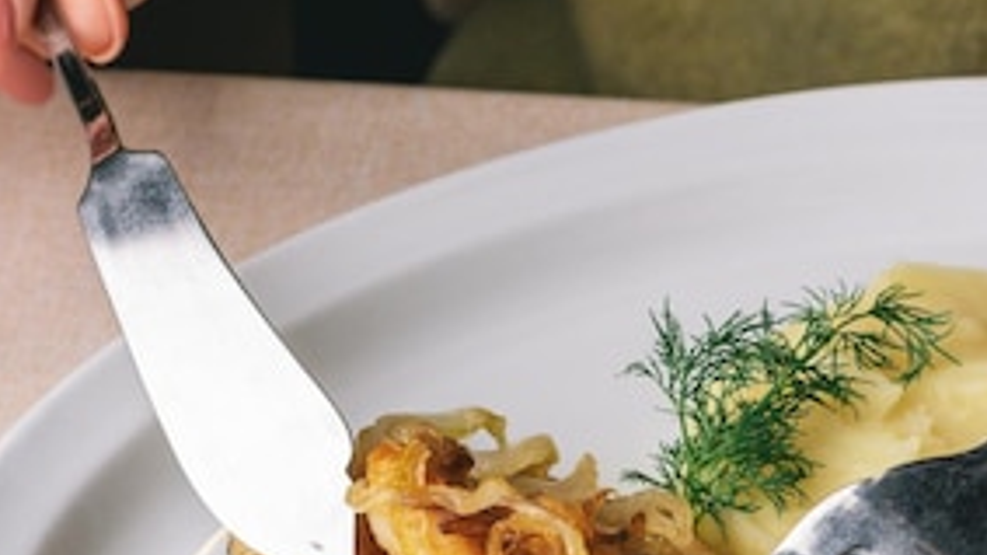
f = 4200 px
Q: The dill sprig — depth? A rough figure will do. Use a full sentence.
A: Measured from the camera, the dill sprig is 687 mm away.
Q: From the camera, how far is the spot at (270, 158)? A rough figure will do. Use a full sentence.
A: The spot at (270, 158) appears at a camera distance of 826 mm.
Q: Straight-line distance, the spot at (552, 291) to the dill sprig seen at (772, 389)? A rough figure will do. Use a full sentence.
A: The actual distance between the spot at (552, 291) and the dill sprig seen at (772, 389) is close to 96 mm.
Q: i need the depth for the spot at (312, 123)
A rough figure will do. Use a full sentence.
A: The scene depth at the spot at (312, 123) is 837 mm.
